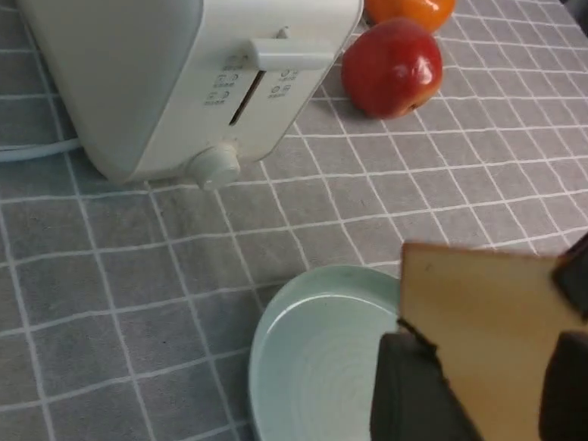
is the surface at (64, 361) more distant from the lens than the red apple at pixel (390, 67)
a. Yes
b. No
b.
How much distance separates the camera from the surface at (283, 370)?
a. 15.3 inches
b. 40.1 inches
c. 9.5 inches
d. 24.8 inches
a.
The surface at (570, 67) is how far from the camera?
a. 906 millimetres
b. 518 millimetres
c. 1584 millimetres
a.
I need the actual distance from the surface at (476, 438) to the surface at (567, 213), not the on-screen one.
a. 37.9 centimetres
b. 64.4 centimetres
b.
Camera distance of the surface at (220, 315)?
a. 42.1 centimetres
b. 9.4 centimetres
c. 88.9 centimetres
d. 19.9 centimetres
a.
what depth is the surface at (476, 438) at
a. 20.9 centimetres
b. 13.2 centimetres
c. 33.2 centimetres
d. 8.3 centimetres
d.
